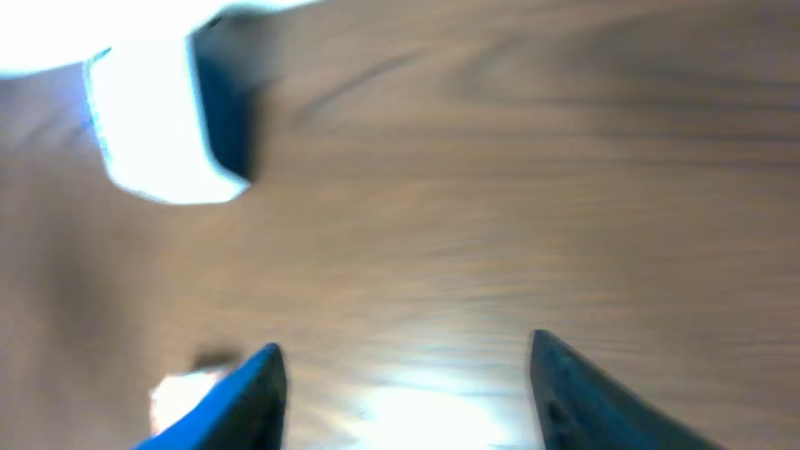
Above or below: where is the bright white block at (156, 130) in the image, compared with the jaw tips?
Above.

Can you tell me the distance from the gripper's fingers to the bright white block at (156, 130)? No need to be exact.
11 in.

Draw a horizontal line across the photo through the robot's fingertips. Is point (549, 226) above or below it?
Above.

